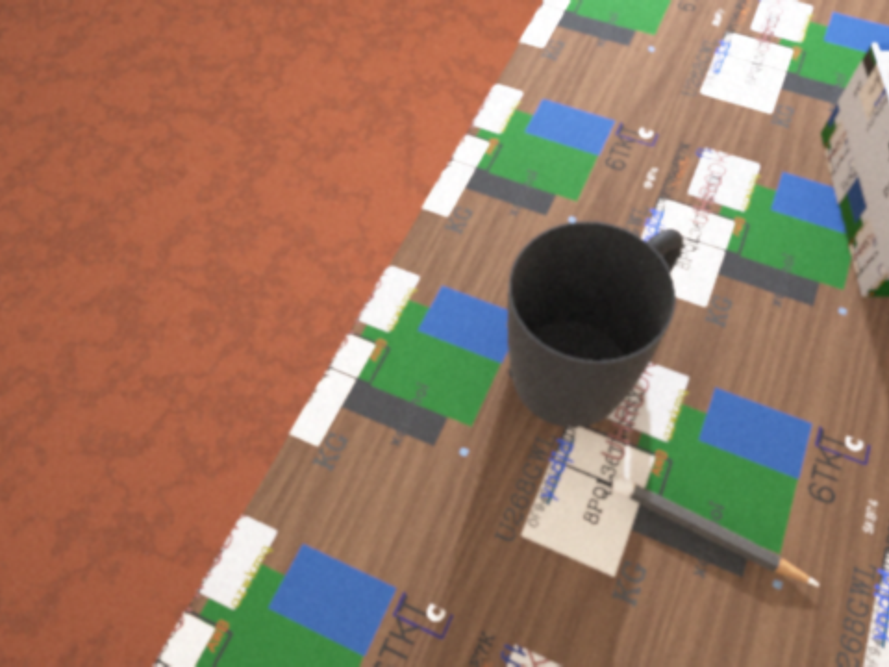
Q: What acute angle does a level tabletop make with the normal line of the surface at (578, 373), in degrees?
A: 0
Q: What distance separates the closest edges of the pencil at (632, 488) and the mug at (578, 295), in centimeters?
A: 2.9
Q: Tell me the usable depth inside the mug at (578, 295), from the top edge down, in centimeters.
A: 8.3
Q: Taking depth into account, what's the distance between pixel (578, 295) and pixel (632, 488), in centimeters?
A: 10.1
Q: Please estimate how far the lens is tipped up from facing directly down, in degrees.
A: 28
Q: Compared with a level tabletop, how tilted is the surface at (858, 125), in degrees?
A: 90
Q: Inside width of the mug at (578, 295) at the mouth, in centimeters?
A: 7.0
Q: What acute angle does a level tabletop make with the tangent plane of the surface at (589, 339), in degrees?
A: 0
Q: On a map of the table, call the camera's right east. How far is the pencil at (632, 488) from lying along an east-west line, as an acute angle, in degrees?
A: 30
